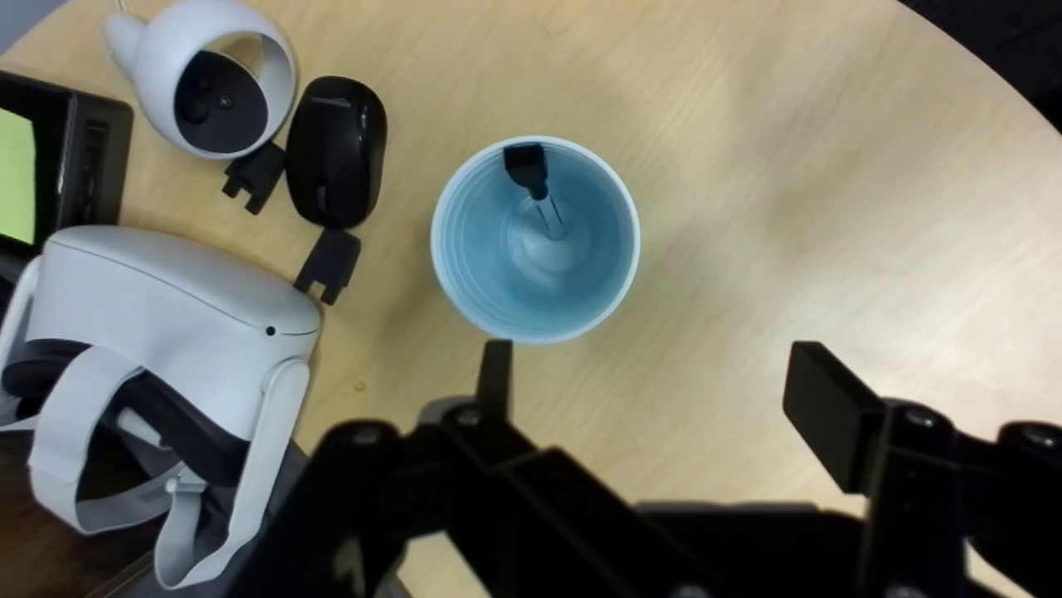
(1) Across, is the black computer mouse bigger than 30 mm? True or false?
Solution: True.
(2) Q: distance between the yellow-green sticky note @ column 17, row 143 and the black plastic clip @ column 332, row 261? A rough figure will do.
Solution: About 209 mm.
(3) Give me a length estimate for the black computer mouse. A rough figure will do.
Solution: About 94 mm.
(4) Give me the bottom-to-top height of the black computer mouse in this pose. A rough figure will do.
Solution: About 33 mm.
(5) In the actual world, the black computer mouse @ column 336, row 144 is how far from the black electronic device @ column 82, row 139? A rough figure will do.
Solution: About 173 mm.
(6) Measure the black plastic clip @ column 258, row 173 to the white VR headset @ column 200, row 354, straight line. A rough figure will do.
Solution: About 136 mm.
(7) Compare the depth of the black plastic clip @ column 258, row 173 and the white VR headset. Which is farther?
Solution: The black plastic clip.
